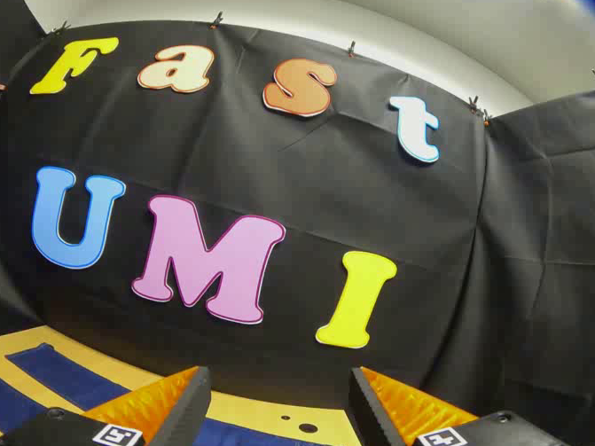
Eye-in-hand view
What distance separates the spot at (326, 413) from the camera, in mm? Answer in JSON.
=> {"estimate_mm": 656}
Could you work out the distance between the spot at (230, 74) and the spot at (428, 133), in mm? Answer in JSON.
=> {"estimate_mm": 681}
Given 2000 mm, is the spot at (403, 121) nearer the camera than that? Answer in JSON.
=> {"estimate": true}
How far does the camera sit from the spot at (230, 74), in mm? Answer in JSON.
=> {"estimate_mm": 782}
